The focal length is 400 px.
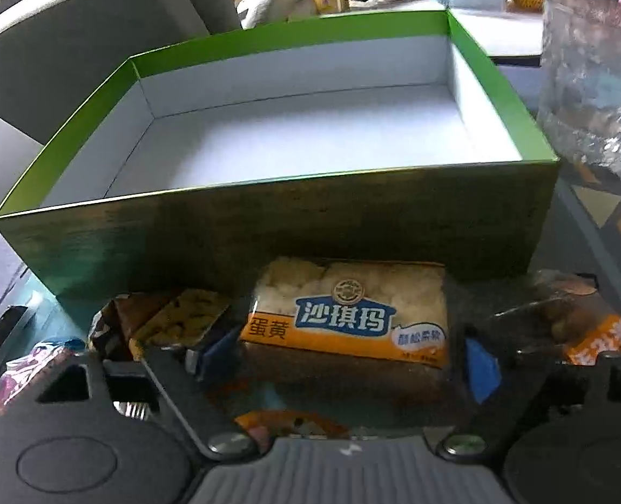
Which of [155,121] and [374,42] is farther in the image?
[155,121]

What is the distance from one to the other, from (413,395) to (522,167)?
0.094 metres

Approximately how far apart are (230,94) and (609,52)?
29.5 centimetres

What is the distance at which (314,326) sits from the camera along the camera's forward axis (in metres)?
0.138

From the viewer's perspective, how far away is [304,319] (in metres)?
0.141

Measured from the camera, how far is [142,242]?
0.568 ft

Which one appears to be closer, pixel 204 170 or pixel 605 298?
pixel 605 298

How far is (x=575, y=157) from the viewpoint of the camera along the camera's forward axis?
0.717 ft

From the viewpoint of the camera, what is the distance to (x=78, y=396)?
80mm

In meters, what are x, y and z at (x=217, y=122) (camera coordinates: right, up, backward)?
(-0.080, 0.108, -0.321)

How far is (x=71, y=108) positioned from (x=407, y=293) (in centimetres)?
80.5

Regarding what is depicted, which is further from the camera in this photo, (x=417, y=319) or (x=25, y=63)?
(x=25, y=63)

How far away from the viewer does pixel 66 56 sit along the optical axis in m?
0.518

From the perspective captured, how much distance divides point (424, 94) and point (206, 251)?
0.227m

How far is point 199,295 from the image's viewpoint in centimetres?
18.2

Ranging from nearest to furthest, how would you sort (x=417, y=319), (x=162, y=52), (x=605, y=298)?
(x=417, y=319), (x=605, y=298), (x=162, y=52)

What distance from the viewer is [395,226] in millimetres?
156

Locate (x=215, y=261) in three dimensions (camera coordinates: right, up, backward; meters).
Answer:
(-0.043, -0.005, -0.181)

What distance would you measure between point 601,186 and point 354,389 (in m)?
0.197

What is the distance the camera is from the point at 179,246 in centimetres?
17.3

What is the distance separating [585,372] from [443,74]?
292 mm

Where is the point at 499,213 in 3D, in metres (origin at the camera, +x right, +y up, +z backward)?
(0.074, 0.015, -0.145)

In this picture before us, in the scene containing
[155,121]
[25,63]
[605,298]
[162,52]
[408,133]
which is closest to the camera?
[605,298]
